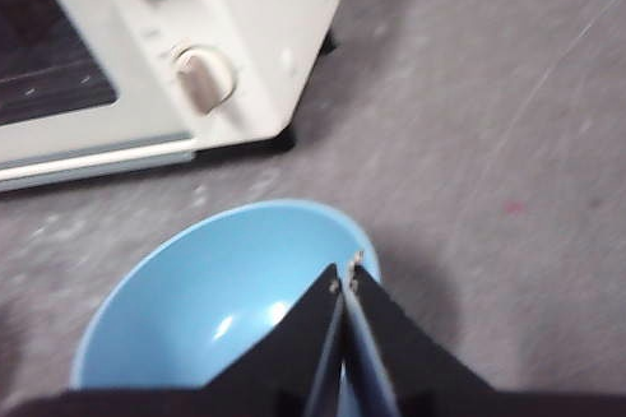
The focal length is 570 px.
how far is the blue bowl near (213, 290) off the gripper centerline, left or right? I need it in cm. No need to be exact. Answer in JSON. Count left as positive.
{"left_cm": 6}

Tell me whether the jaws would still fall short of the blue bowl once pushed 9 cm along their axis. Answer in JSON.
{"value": true}

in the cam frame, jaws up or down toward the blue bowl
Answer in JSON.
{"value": "down"}

